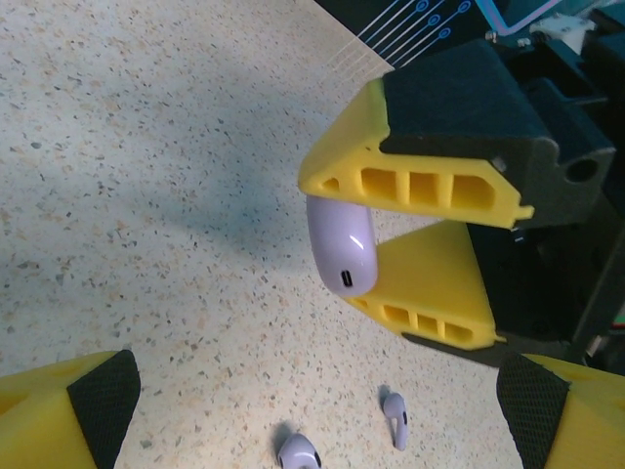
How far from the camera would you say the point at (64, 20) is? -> 18.7 centimeters
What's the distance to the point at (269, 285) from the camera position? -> 21.5 centimeters
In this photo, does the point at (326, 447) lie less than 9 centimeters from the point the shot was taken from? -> No
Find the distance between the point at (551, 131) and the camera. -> 8.4 centimeters
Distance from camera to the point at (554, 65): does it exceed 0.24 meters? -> No
